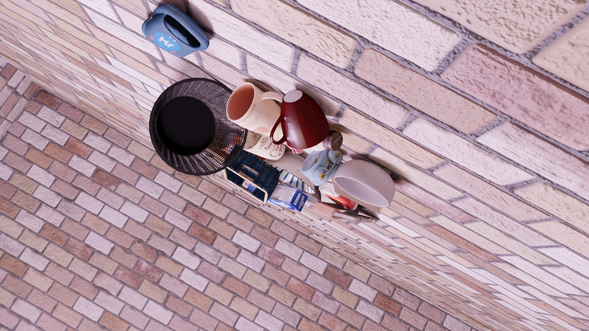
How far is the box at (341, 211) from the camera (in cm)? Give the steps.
Opposite edges: (312, 208), (375, 216)
Physical size across the view: about 20.0 cm
Size in the image = sqrt((375 - 312)^2 + (216 - 208)^2) = 64 px
Focal length: about 420 px
Depth = focal length * physical size / size in the image = 420 * 20.0 / 64 = 131.2 cm
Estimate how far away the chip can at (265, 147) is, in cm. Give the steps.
Opposite edges: (238, 185), (281, 144)
Physical size across the view: about 18.4 cm
Size in the image = sqrt((281 - 238)^2 + (185 - 144)^2) = 59 px
Depth = focal length * physical size / size in the image = 420 * 18.4 / 59 = 131.0 cm
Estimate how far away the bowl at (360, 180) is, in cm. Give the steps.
Opposite edges: (337, 170), (393, 198)
Physical size across the view: about 13.8 cm
Size in the image = sqrt((393 - 337)^2 + (198 - 170)^2) = 63 px
Depth = focal length * physical size / size in the image = 420 * 13.8 / 63 = 92.0 cm
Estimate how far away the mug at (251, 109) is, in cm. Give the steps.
Opposite edges: (228, 98), (278, 117)
Physical size across the view: about 10.8 cm
Size in the image = sqrt((278 - 228)^2 + (117 - 98)^2) = 53 px
Depth = focal length * physical size / size in the image = 420 * 10.8 / 53 = 85.6 cm
